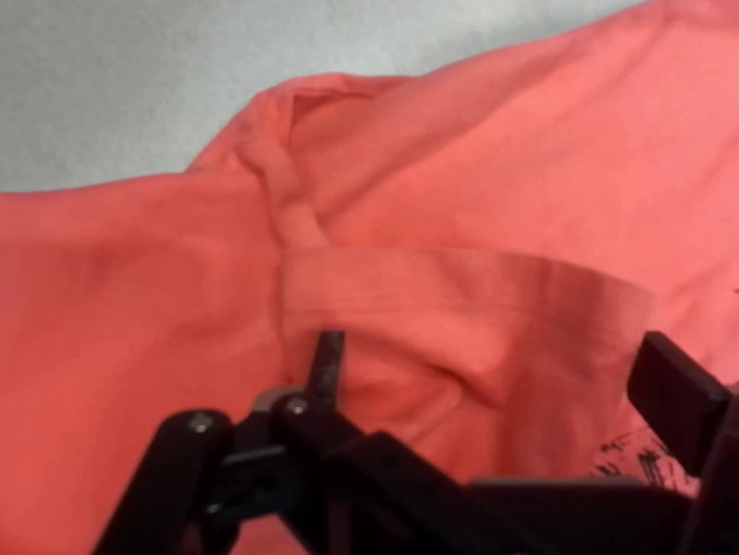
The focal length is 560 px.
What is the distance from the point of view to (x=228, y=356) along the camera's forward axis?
17.7cm

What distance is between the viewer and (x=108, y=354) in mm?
174

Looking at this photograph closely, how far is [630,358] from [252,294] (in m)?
0.111

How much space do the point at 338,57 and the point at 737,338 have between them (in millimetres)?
172

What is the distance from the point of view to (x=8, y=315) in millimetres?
174

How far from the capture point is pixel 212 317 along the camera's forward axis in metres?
0.178

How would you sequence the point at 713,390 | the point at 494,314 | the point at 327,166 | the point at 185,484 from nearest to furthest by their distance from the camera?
the point at 185,484 < the point at 713,390 < the point at 494,314 < the point at 327,166

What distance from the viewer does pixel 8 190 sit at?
188 mm

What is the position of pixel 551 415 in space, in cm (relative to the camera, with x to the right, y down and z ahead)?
(4.9, 3.7, 15.2)

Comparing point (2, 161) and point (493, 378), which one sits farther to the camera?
point (2, 161)

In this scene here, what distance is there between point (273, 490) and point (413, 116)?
128 mm

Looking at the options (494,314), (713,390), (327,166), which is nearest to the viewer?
(713,390)

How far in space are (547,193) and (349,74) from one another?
3.15 inches

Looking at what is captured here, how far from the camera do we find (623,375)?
5.85 inches

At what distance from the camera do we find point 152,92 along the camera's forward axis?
0.644 feet

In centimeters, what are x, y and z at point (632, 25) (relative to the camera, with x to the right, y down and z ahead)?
(9.6, -9.1, 20.5)

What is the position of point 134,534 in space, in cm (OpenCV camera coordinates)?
(-3.5, 3.8, 8.3)

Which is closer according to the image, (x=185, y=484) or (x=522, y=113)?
(x=185, y=484)

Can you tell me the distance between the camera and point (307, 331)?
169 millimetres

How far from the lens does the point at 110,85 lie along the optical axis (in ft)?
0.641

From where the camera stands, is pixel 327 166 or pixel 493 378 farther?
pixel 327 166

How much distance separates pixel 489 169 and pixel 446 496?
0.133 m

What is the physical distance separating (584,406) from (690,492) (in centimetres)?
6.6
